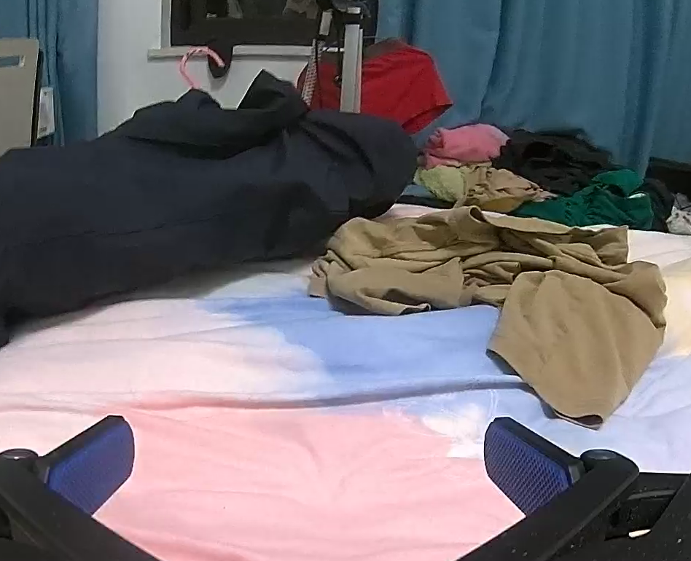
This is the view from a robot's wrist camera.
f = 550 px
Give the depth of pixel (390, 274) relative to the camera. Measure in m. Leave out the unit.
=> 0.470
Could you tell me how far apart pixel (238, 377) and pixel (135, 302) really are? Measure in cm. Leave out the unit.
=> 13.8
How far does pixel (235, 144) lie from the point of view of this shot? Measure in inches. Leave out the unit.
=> 19.4
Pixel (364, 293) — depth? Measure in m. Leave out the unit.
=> 0.446
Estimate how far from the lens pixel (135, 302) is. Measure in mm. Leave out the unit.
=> 432
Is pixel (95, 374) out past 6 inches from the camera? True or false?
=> True.
